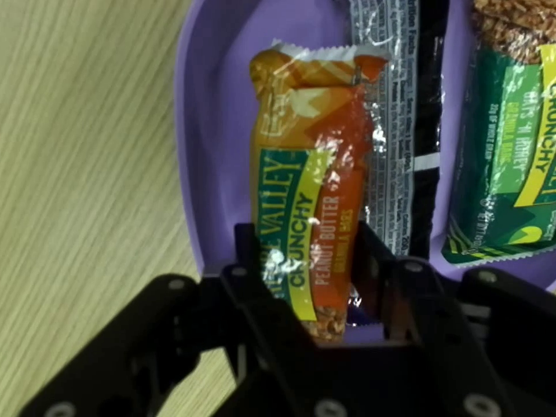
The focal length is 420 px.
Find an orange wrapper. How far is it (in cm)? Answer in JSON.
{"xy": [311, 185], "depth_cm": 14.3}
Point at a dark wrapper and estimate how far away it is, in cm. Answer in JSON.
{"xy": [397, 132], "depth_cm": 17.1}
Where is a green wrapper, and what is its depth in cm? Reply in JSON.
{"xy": [514, 151], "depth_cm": 17.6}
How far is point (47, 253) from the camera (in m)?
0.20
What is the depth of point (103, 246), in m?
0.20
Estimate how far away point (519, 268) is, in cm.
20.6
